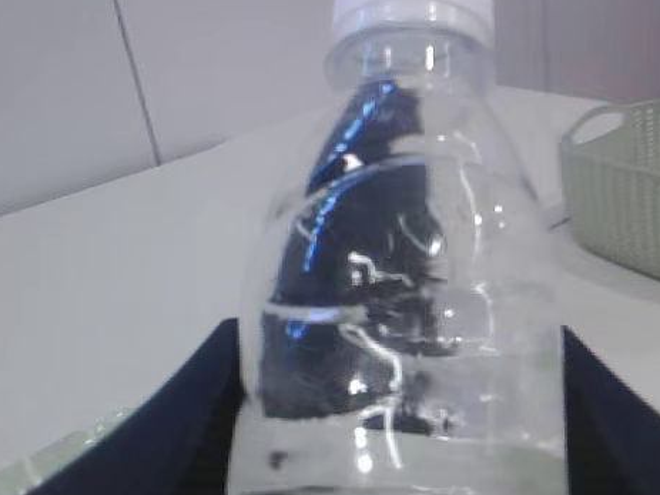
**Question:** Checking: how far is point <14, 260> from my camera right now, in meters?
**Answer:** 0.80

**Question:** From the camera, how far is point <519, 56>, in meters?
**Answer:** 1.31

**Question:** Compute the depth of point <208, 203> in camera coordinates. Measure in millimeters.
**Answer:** 852

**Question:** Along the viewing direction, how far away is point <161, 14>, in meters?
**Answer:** 0.95

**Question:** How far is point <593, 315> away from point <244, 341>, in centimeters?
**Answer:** 45

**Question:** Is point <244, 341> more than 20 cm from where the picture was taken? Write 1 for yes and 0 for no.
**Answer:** 0

